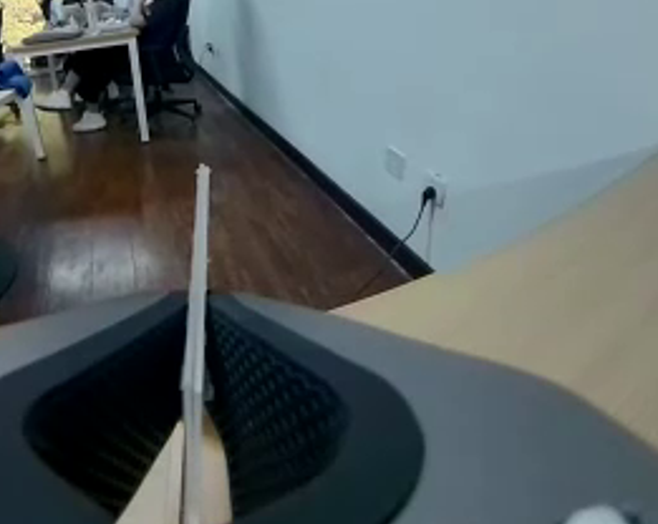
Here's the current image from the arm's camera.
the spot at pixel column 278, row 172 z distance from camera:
1959 mm
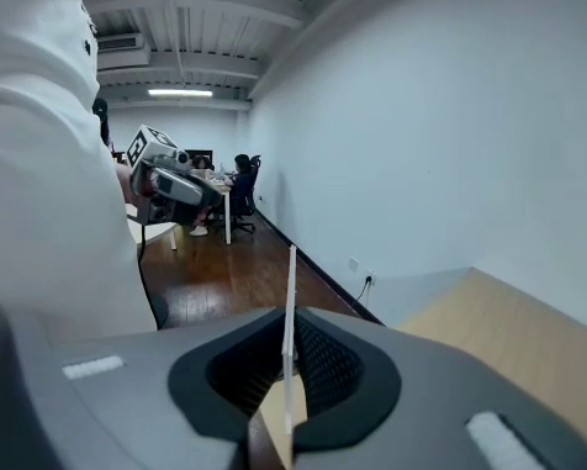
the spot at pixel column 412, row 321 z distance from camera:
418 mm
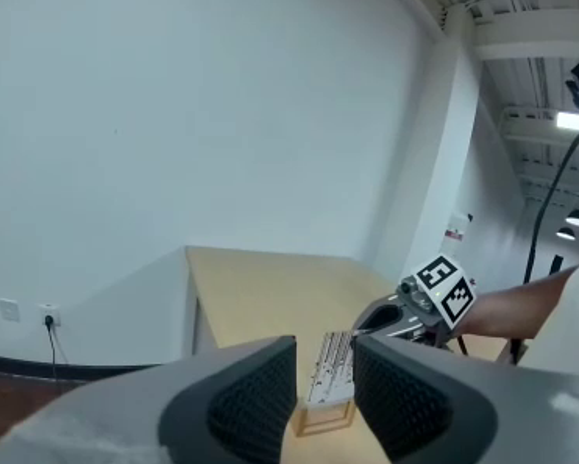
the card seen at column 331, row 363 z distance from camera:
301 mm
